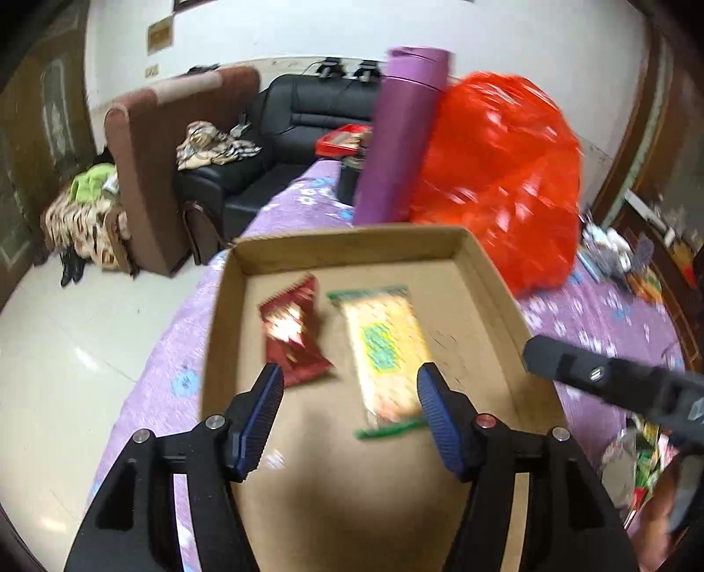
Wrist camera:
(1) how far the surface at x=456, y=185 from the surface at x=191, y=188
A: 43.3 inches
B: 88.2 inches
C: 10.4 inches
D: 21.2 inches
Solution: A
(2) Less than 20 inches from the camera: is that where the surface at x=191, y=188 is?
A: Yes
B: No
Solution: B
(3) Between the surface at x=319, y=192 and the surface at x=456, y=185, which is nearer the lens?
A: the surface at x=456, y=185
B: the surface at x=319, y=192
Solution: A
